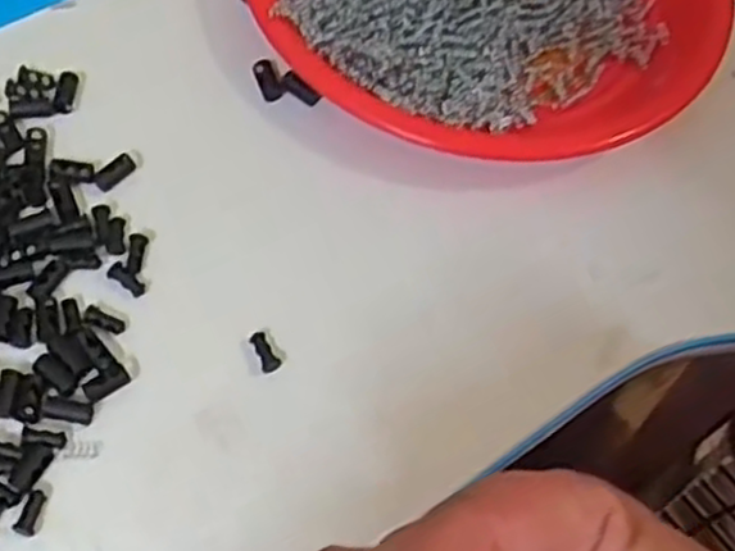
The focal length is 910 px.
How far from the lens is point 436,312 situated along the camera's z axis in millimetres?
383

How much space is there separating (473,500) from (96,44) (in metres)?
0.320

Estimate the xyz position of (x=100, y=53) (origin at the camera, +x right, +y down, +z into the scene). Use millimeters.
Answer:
(-124, -102, 420)

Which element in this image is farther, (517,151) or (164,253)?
(517,151)

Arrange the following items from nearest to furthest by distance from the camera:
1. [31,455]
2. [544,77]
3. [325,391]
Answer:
[31,455], [325,391], [544,77]

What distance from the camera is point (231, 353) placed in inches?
13.96

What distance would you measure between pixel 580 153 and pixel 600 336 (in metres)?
0.081

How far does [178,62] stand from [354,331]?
0.158m

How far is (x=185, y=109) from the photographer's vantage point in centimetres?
41.3

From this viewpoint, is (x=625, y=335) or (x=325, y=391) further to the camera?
(x=625, y=335)

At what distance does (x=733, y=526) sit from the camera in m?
0.863

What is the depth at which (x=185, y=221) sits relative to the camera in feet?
1.250

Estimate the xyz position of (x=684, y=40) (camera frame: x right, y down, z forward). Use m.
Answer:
(0.144, -0.107, 0.454)

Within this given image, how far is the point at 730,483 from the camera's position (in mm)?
880

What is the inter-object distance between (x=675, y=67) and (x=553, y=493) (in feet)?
0.993

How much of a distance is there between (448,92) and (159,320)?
163 millimetres

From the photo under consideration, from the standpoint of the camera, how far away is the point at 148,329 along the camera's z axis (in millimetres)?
355

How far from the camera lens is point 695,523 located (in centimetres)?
84.6

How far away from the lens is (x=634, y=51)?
0.455 meters

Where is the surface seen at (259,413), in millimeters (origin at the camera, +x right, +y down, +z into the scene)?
(-42, 53, 344)

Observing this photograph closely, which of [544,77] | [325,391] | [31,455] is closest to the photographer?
[31,455]

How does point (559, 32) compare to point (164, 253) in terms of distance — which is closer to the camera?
point (164, 253)

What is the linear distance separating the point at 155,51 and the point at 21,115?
0.234 ft
